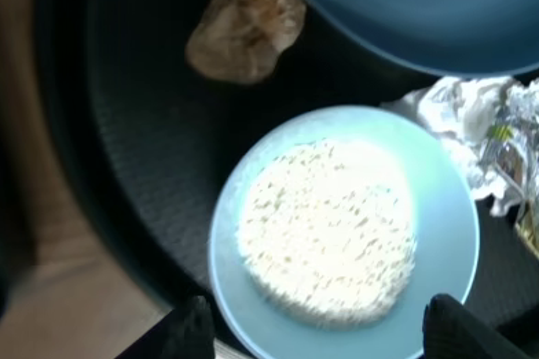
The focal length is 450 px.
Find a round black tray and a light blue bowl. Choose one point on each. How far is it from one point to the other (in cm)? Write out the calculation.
Round black tray: pixel (156, 128), depth ≈ 21.9 cm
Light blue bowl: pixel (323, 355), depth ≈ 20.4 cm
Difference across the image ≈ 13.3 cm
Depth difference = 21.9 − 20.4 = 1.5 cm
Distance = √(difference across the image² + depth difference²) = √(13.3² + 1.5²) = 13.4 cm
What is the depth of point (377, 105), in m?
0.24
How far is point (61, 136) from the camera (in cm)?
20.0
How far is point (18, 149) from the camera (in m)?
0.21
